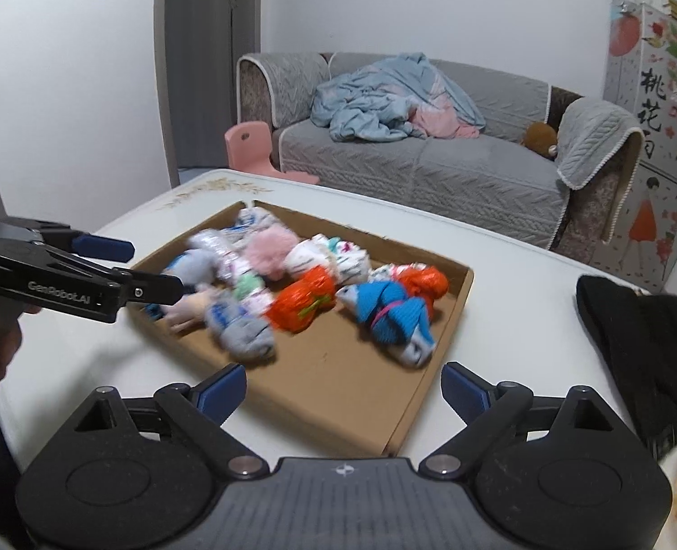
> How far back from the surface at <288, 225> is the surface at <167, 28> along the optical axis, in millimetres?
Approximately 1096 mm.
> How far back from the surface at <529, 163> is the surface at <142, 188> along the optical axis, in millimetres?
Approximately 260 mm.
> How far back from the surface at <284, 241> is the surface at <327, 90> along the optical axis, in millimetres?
Approximately 1045 mm.
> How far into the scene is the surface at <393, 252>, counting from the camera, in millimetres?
Approximately 375 mm.
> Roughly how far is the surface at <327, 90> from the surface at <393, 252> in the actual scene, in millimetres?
Approximately 1325 mm.
